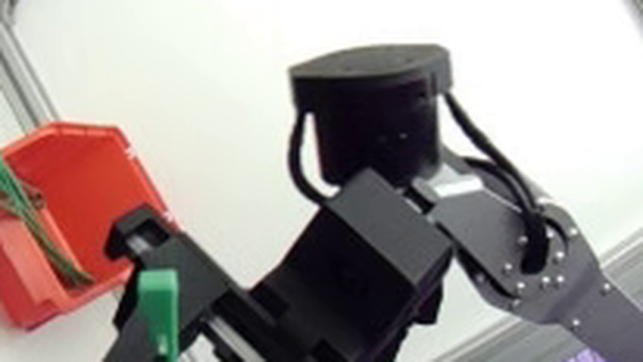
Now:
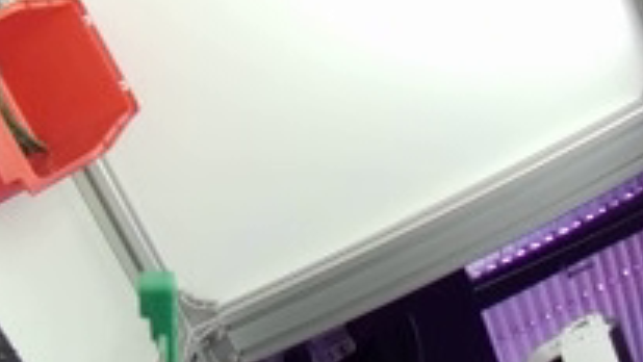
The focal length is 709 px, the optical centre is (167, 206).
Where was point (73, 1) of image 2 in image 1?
[114, 133]
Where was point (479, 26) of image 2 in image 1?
[526, 133]
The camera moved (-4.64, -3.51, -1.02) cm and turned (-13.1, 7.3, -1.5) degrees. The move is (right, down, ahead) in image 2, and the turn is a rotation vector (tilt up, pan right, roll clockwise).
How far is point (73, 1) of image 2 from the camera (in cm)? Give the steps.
Same point in image 1: (114, 133)
Lens distortion: too large to triangulate
Estimated depth ≈ 71.4 cm
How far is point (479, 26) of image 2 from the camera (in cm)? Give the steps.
Same point in image 1: (526, 133)
Lens distortion: too large to triangulate
Estimated depth ≈ 78.4 cm
